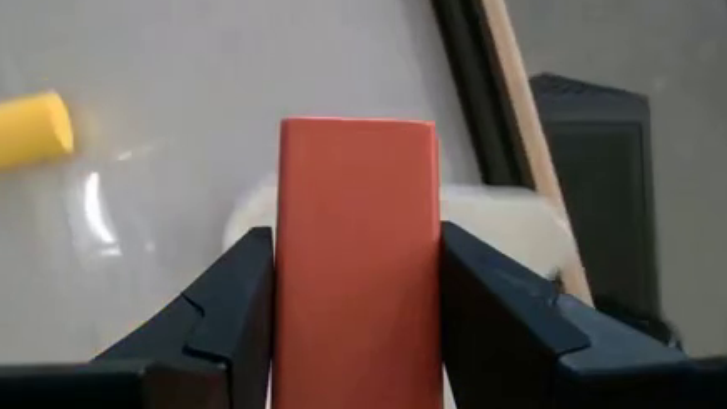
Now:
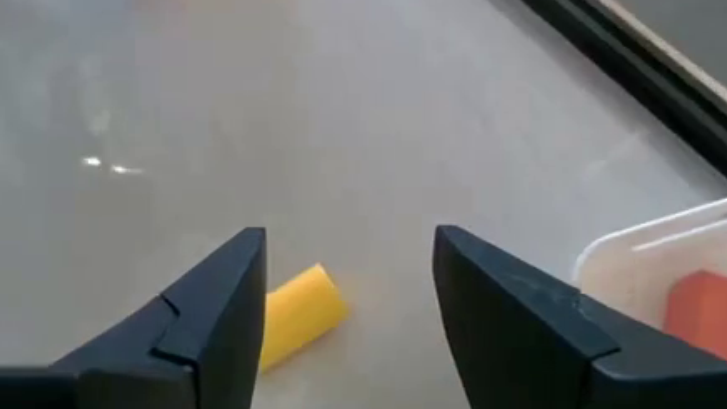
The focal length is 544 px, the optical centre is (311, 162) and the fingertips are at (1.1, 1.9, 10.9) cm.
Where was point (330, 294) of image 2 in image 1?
[49, 127]
